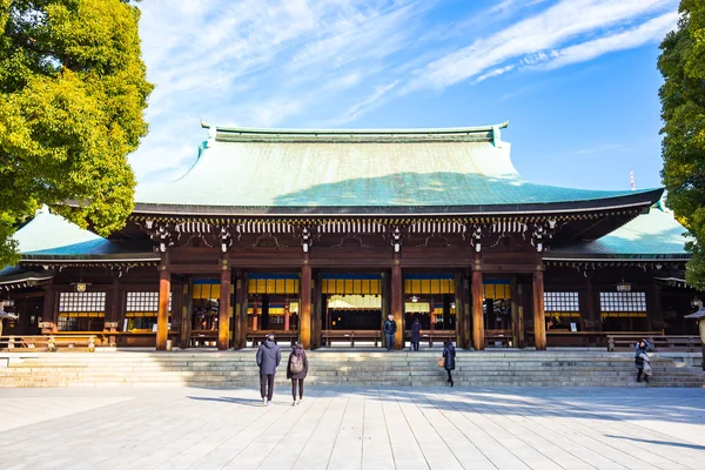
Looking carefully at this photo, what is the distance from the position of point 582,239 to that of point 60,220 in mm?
25720

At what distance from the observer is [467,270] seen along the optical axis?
898 inches

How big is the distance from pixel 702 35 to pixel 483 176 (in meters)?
11.8

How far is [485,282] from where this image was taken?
2353 cm

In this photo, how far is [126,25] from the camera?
1122 centimetres

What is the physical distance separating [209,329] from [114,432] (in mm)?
15646

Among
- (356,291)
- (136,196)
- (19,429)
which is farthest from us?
(356,291)

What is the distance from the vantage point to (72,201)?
14.5 metres

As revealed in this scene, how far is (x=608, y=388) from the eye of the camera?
54.6 ft

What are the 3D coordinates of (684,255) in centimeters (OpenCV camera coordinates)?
(1335, 83, 2106)

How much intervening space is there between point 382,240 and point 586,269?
362 inches

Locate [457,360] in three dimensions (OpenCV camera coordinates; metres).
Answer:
(3.73, 4.44, 18.56)

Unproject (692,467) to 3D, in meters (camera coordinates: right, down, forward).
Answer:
(4.57, 3.12, 7.04)

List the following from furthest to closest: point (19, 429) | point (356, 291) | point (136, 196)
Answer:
point (356, 291) > point (136, 196) > point (19, 429)

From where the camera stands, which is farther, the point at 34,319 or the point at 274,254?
the point at 34,319

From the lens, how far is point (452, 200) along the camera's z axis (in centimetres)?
2080

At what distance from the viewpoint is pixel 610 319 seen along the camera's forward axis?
2355 centimetres

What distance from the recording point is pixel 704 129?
543 inches

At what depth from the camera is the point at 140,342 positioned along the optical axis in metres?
22.8

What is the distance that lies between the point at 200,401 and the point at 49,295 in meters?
14.0

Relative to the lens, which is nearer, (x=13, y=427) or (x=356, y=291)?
(x=13, y=427)

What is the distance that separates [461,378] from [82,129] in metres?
13.4

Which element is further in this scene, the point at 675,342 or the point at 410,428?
the point at 675,342
